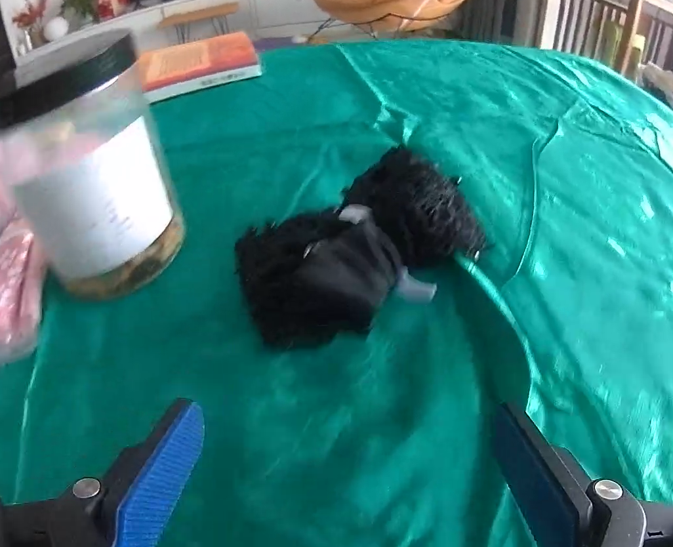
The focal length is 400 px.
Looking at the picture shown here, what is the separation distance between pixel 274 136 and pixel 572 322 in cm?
23.7

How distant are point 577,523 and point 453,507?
0.068 metres

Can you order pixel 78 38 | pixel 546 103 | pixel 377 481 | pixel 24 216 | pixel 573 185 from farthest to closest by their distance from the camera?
pixel 78 38, pixel 546 103, pixel 573 185, pixel 24 216, pixel 377 481

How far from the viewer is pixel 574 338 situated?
0.161 meters

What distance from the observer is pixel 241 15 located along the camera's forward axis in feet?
7.198

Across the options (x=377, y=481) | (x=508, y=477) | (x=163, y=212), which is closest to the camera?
(x=508, y=477)

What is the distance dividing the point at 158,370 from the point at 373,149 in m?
0.197

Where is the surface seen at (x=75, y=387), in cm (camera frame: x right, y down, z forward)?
(-12.1, 5.1, 15.3)

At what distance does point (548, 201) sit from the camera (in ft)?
0.754

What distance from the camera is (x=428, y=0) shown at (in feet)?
4.685

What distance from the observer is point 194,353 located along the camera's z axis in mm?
166

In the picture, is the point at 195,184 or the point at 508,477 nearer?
the point at 508,477

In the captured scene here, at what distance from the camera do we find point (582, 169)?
0.259 meters

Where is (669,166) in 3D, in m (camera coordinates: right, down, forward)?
(0.309, -0.106, 0.273)

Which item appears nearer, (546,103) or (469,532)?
(469,532)

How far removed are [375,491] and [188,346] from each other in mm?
100

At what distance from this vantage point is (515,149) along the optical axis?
27.3cm

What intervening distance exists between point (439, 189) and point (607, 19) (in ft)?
6.955

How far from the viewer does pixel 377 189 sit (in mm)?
176

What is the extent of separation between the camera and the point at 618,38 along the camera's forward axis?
1335 mm

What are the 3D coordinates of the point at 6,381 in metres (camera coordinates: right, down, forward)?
(-0.173, 0.053, 0.153)

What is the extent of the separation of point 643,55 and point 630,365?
7.415 feet

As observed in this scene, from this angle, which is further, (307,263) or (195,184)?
(195,184)
